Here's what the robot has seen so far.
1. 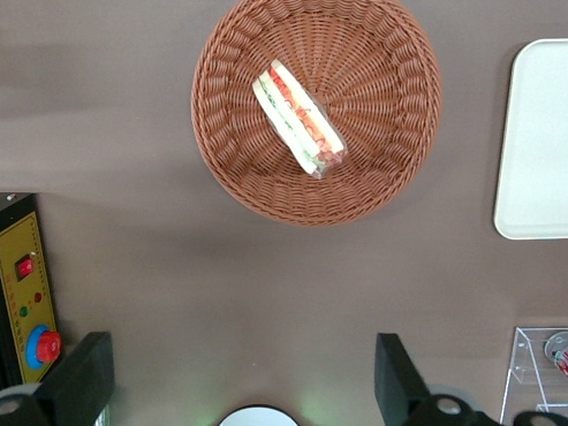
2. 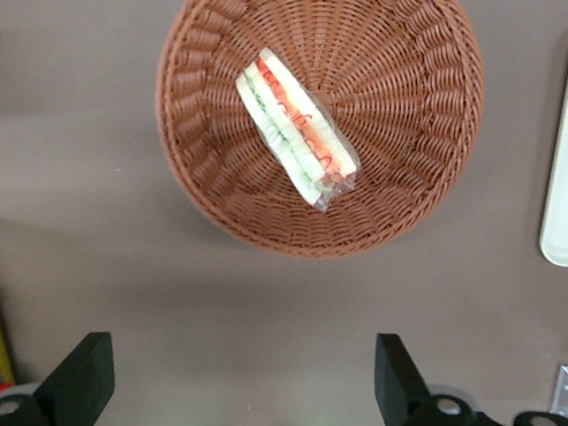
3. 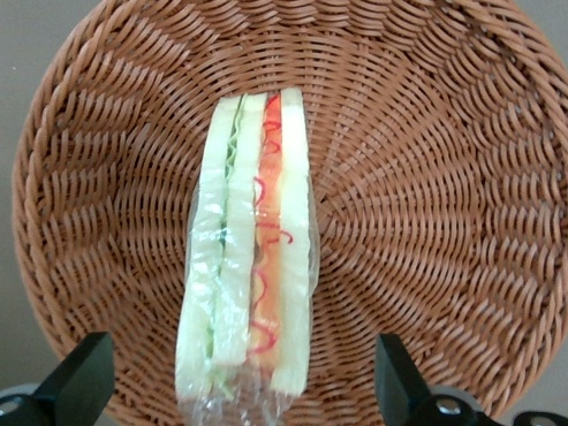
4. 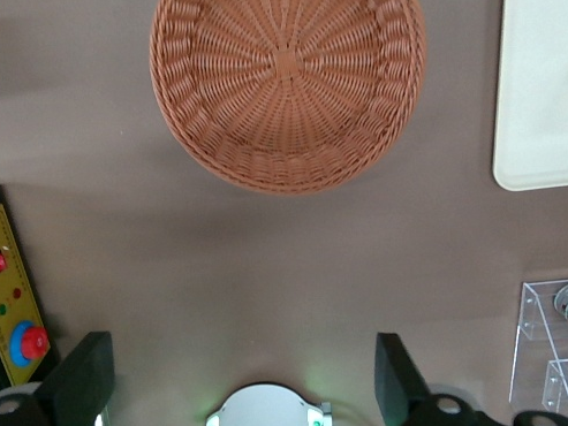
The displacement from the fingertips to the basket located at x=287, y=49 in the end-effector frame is 0.9 inches right, 6.3 inches up and 14.9 inches forward.
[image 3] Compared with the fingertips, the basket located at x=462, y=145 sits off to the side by 4.6 inches right.
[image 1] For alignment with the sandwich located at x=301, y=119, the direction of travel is right.
